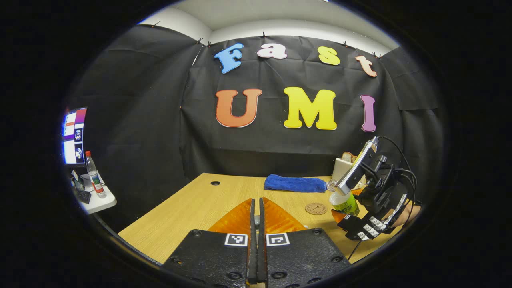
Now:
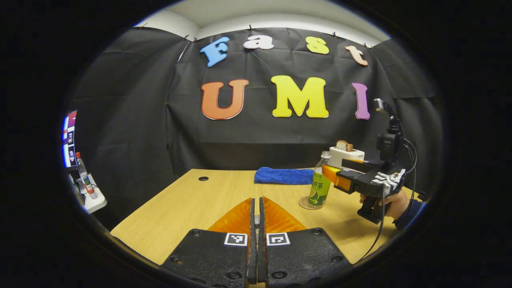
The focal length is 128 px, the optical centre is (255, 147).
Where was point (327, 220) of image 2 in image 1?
[330, 223]
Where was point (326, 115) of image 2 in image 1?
[334, 127]
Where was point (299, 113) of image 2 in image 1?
[309, 125]
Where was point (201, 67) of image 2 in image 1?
[215, 73]
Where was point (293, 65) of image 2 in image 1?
[305, 76]
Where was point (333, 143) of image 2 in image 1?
[339, 154]
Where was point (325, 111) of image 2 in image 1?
[334, 124]
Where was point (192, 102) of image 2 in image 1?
[206, 108]
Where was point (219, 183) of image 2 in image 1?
[230, 187]
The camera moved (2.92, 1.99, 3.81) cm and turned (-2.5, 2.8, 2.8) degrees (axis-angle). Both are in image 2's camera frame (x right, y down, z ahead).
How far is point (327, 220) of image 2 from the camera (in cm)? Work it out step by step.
Match in image 1: (330, 223)
Lens distortion: too large to triangulate
Depth by eye ≈ 26.7 cm
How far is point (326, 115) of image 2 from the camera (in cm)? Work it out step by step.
Match in image 1: (334, 127)
Lens distortion: too large to triangulate
Depth by eye ≈ 65.2 cm
